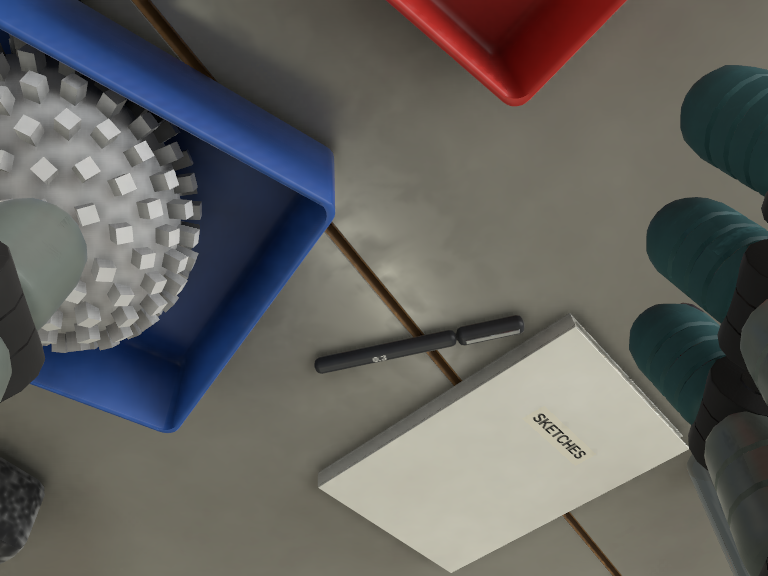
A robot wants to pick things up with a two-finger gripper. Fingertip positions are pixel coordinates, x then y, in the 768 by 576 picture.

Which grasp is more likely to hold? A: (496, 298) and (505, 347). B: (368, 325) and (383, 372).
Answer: B

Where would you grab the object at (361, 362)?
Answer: [[413, 322], [422, 358]]

